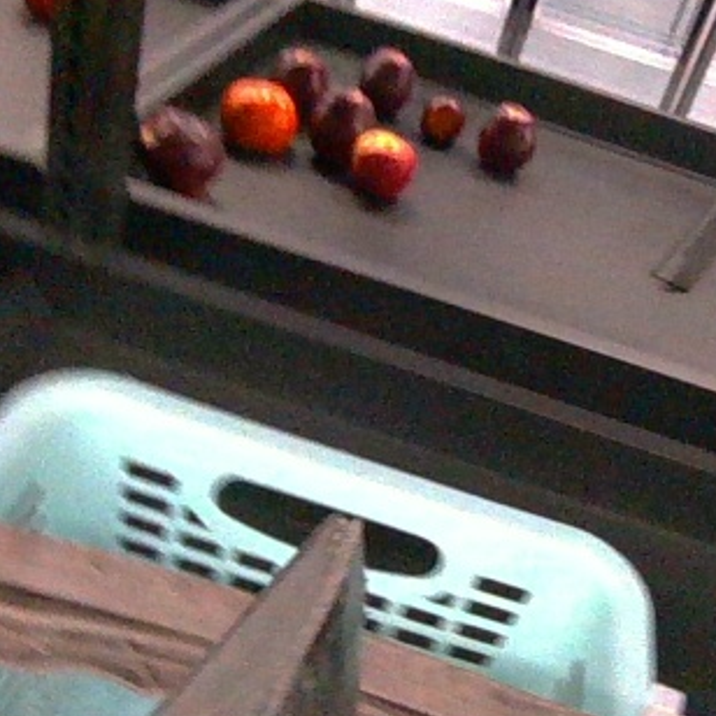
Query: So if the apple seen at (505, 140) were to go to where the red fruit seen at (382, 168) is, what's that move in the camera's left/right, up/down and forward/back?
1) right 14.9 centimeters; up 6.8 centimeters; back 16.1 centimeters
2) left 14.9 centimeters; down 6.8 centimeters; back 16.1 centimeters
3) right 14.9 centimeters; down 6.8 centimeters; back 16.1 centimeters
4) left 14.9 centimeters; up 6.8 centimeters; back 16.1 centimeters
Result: 2) left 14.9 centimeters; down 6.8 centimeters; back 16.1 centimeters
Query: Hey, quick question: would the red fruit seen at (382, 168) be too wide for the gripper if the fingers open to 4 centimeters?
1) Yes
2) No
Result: 1) Yes
